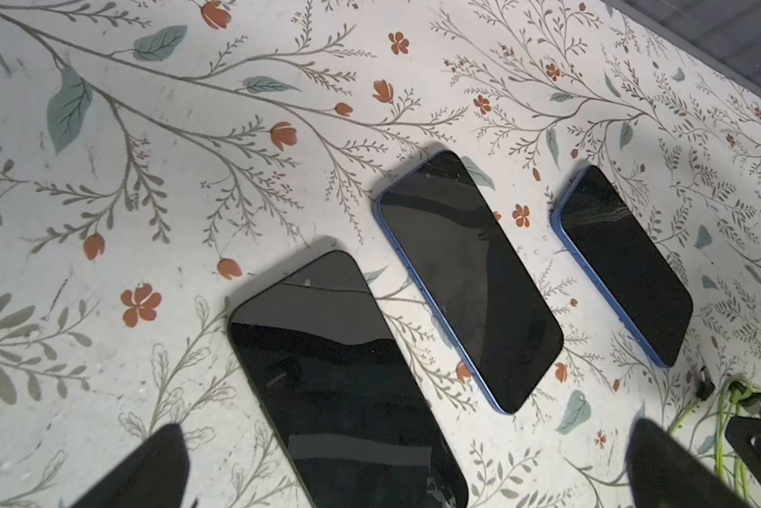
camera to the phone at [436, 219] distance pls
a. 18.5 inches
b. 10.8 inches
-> b. 10.8 inches
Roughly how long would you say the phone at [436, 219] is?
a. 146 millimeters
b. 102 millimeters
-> a. 146 millimeters
